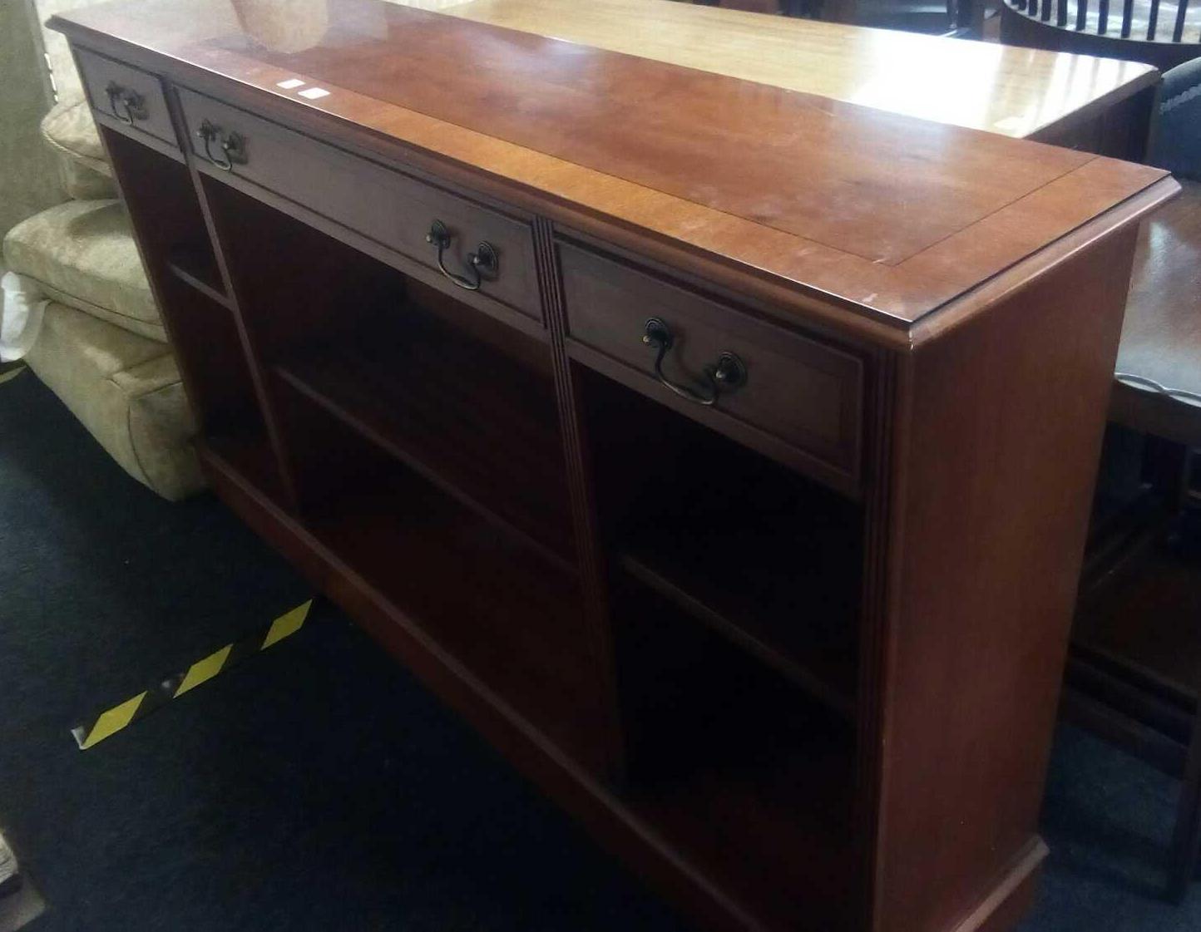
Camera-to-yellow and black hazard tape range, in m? 2.46m
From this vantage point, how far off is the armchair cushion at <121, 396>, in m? 2.74m
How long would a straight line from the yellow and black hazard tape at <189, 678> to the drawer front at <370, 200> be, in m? 0.87m
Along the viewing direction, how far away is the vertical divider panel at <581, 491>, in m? 1.83m
